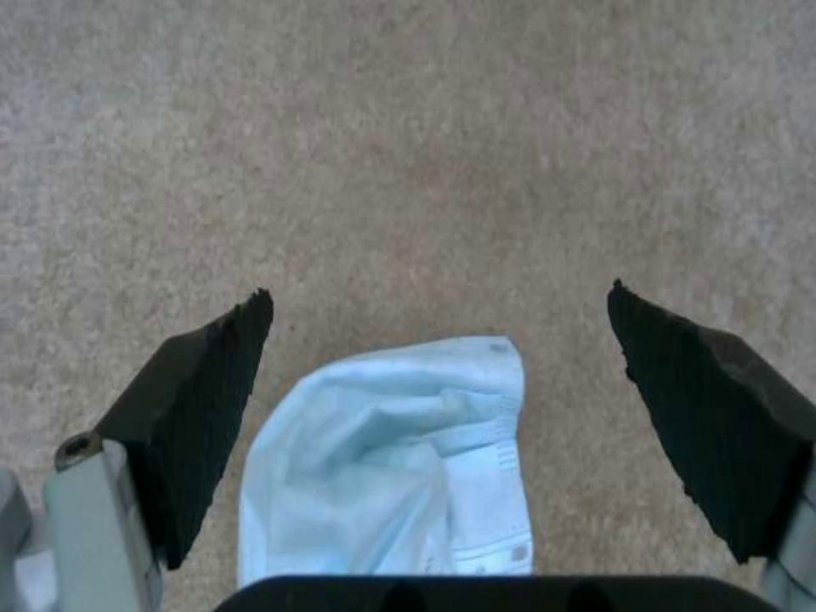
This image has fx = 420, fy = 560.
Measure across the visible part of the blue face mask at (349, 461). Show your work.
True size ≈ 10.9 cm
Opposite edges: (245, 466), (516, 454)
Size in pixels = √((516 - 245)² + (466 - 454)²) = 271 px
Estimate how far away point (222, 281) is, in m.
0.18
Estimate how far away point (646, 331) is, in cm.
10.5
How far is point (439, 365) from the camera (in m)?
0.17
